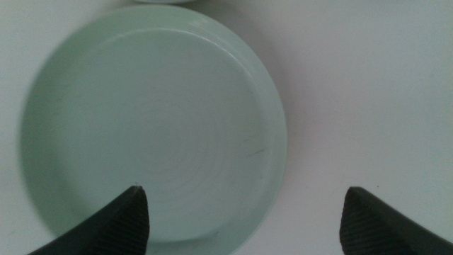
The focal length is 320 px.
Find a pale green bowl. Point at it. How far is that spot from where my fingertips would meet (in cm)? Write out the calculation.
Where the fingertips would meet: at (244, 212), depth ≈ 11.9 cm
Pale green bowl: at (153, 127), depth ≈ 23.7 cm
Ahead = object depth - fingertip depth = 23.7 - 11.9 = 11.8 cm
Right of the fingertips ≈ -6.1 cm
Down from the fingertips ≈ -3.1 cm
Straight-line distance = sqrt(ahead^2 + right^2 + down^2) = sqrt(11.8^2 + (-6.1)^2 + (-3.1)^2) = 13.6 cm
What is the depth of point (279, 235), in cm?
23.7
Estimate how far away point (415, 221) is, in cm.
23.1
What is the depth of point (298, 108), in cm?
23.4
